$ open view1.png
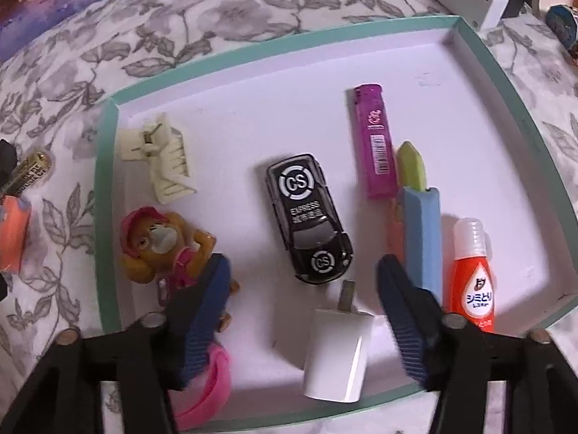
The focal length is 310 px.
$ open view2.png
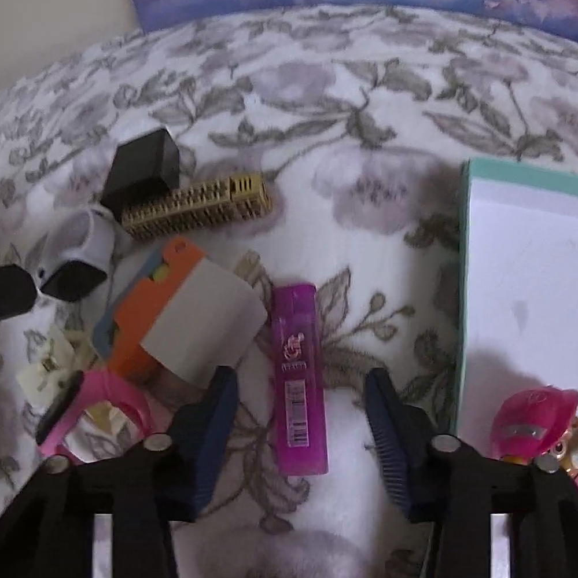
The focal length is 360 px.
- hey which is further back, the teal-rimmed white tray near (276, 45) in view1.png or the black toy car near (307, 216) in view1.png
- The teal-rimmed white tray
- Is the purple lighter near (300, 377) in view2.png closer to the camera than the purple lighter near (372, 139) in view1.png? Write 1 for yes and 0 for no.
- 1
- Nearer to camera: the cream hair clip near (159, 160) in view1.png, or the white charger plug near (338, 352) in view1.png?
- The white charger plug
